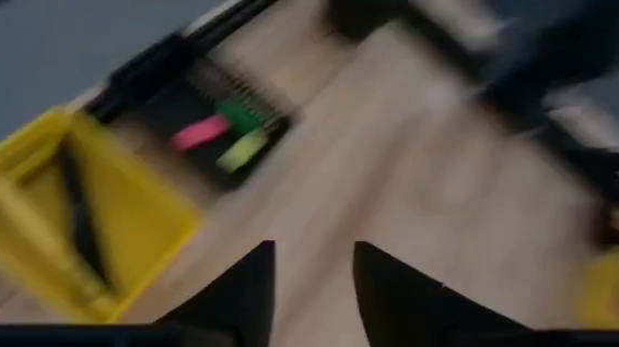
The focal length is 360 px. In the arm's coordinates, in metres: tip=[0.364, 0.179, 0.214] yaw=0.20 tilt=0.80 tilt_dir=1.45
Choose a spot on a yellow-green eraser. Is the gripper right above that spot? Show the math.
Yellow-green eraser: pixel (244, 149)
Spot straight below the gripper: (222, 318)
Offset right in the image ≈ 0.009 m
Offset up in the image ≈ 0.161 m
Image right, in the arm's axes = (cos(yaw), sin(yaw)) = (cos(0.20), sin(0.20)) = (0.980, 0.199)
Image up, in the arm's axes = (-sin(yaw), cos(yaw)) = (-0.199, 0.980)
Move = offset right × image right + offset up × image up = 0.009 × (0.980, 0.199) + 0.161 × (-0.199, 0.980) = (-0.023, 0.160) m
Goal = tip + move = (0.364, 0.179) + (-0.023, 0.160) = (0.341, 0.339) m
Distance to move = √((-0.023)² + 0.160²) = 0.162 m
Lined up (within 0.02 m)? 0.162 ≥ 0.02, so no
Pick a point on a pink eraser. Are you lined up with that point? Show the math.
Pink eraser: pixel (199, 131)
Spot straight below the gripper: (222, 318)
Offset right in the image ≈ -0.037 m
Offset up in the image ≈ 0.175 m
Image right, in the arm's axes = (cos(yaw), sin(yaw)) = (cos(0.20), sin(0.20)) = (0.980, 0.199)
Image up, in the arm's axes = (-sin(yaw), cos(yaw)) = (-0.199, 0.980)
Move = offset right × image right + offset up × image up = -0.037 × (0.980, 0.199) + 0.175 × (-0.199, 0.980) = (-0.071, 0.164) m
Goal = tip + move = (0.364, 0.179) + (-0.071, 0.164) = (0.293, 0.343) m
Distance to move = √((-0.071)² + 0.164²) = 0.179 m
Lined up (within 0.02 m)? 0.179 ≥ 0.02, so no
